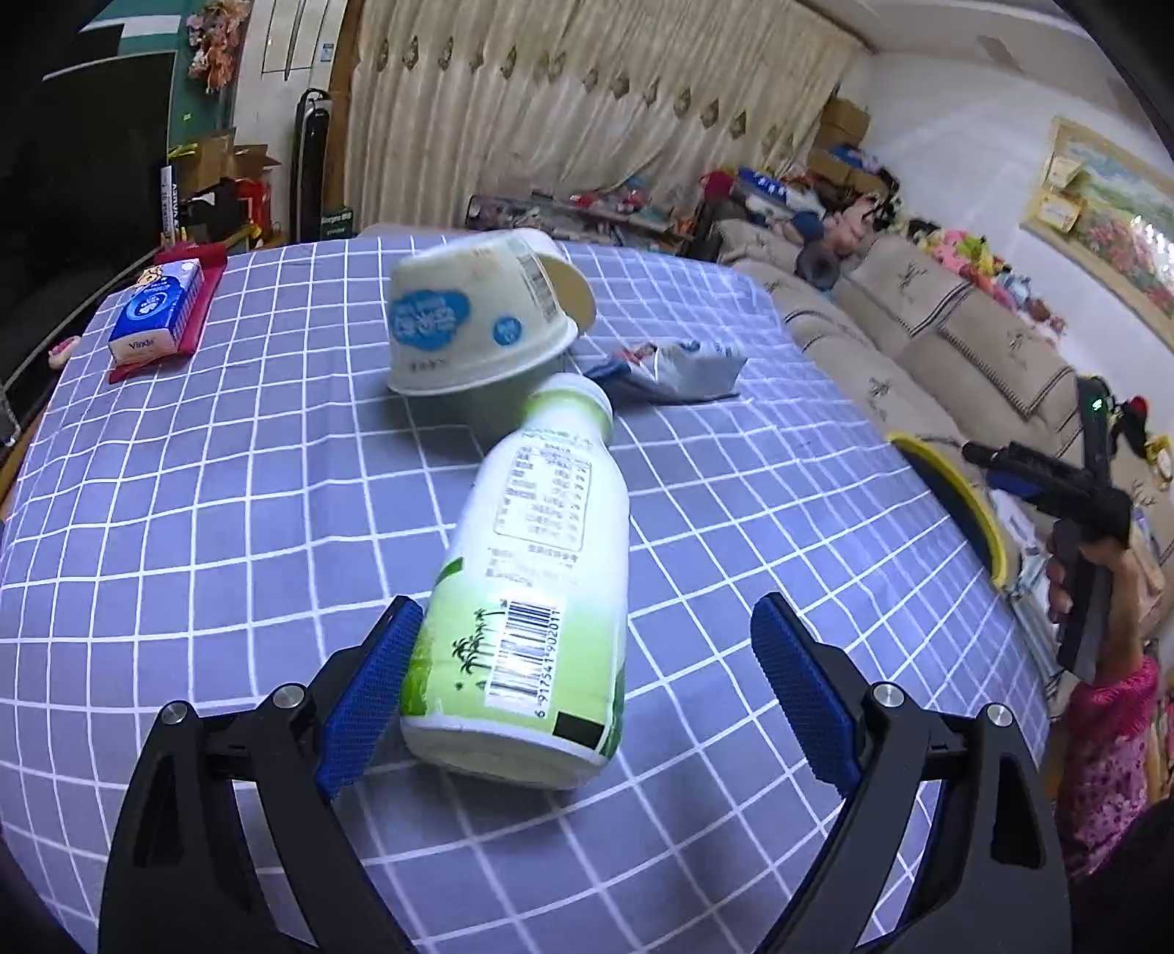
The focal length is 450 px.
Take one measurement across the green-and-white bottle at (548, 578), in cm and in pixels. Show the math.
True span: about 4.3 cm
Opposite edges: (444, 561), (626, 592)
Apparent span = sqrt((626 - 444)^2 + (592 - 561)^2) = 185 px
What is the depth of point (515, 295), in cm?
15.8
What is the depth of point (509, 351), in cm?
16.4
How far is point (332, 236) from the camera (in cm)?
186.1
